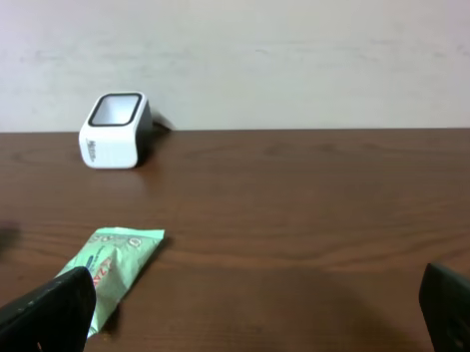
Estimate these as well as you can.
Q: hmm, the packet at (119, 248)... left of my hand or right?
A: Left.
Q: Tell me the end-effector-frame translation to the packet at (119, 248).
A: Left by 12.5 cm, then down by 11.4 cm, then forward by 17.4 cm.
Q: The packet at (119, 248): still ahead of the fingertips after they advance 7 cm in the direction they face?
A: Yep.
